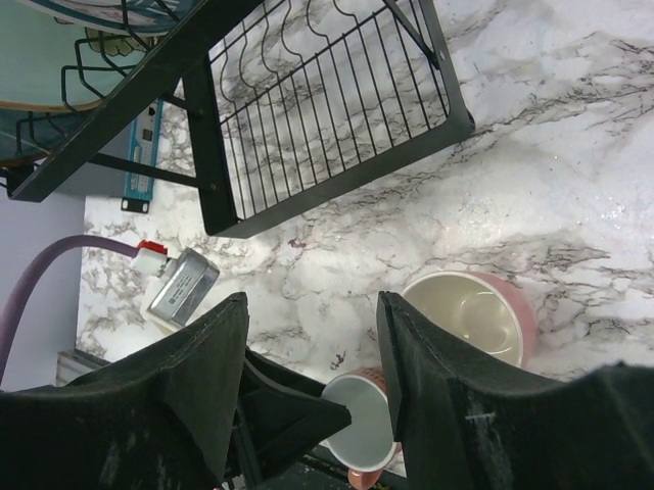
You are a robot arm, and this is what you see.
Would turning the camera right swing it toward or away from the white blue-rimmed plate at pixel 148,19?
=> Away from
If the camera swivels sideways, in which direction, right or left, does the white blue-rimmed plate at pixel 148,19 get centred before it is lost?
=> Left
